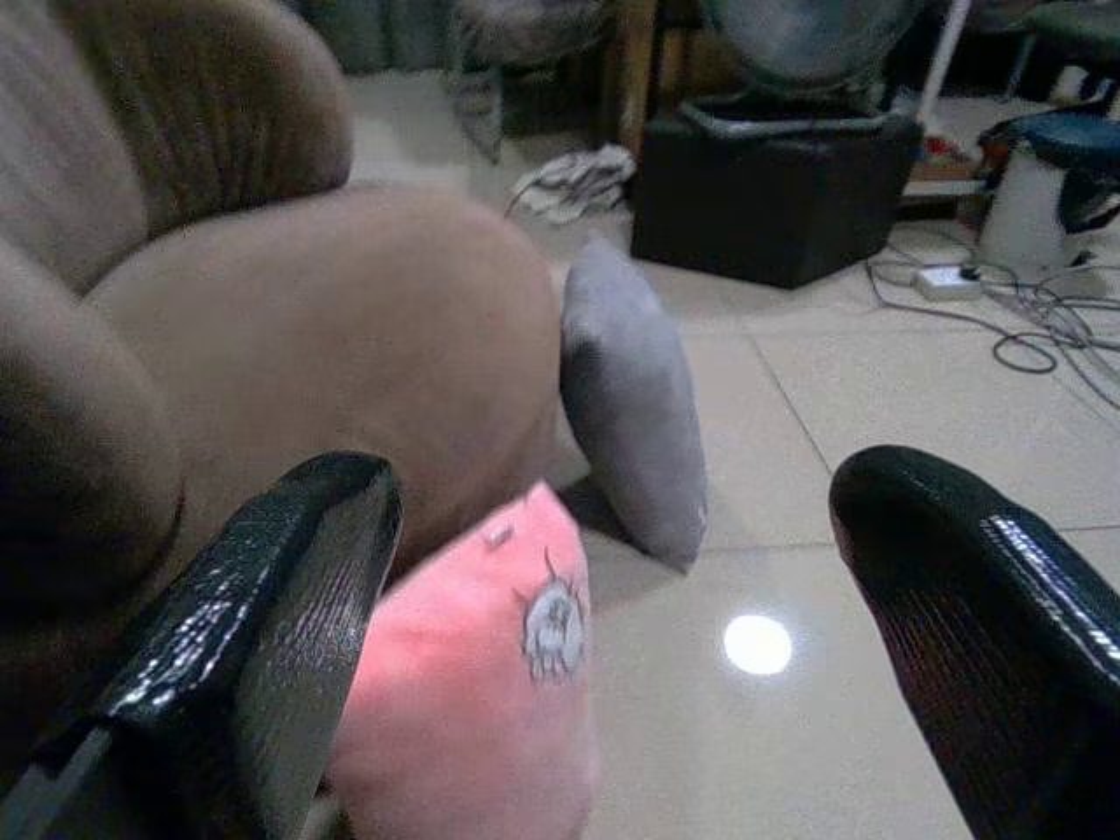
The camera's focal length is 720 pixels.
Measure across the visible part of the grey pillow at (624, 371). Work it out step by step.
Real span ≈ 41.6 cm
Opposite edges: (602, 239), (655, 556)
Apparent span = √((655 - 602)² + (556 - 239)²) = 321 px
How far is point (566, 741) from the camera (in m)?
0.57
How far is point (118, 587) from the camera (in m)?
0.48
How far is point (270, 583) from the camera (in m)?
0.06
